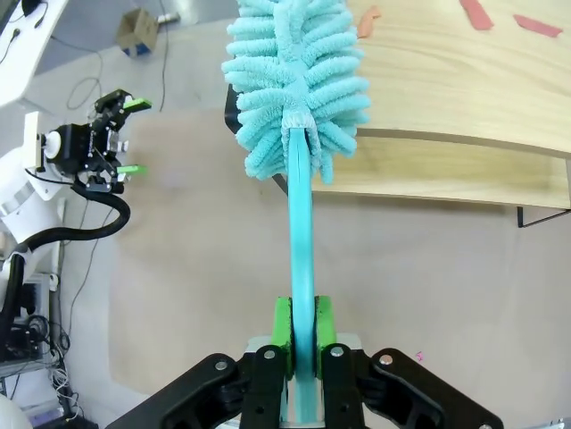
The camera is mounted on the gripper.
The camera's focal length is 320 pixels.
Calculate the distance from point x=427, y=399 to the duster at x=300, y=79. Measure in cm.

I'd say 12.8 cm.

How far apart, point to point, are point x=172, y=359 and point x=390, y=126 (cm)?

Roughly 56.6 cm in a straight line.

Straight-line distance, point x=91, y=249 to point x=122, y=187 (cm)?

153.5 cm or so.

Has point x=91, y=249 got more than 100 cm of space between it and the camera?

Yep

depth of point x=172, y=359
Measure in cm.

Approximately 55.9 cm.

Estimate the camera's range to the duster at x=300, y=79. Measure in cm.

Estimated at 12.8 cm.

